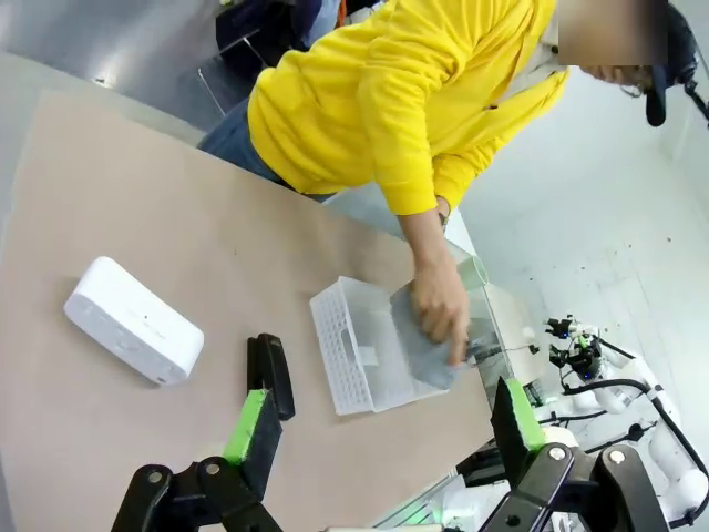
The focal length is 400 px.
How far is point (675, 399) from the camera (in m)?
2.750
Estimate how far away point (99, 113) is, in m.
0.424
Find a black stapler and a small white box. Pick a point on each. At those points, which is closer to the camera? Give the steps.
Black stapler: at (267, 366), depth ≈ 47.8 cm
Small white box: at (112, 307), depth ≈ 29.8 cm
Comparison: 29.8 < 47.8
Closer to the camera: small white box
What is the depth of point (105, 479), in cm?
28.8
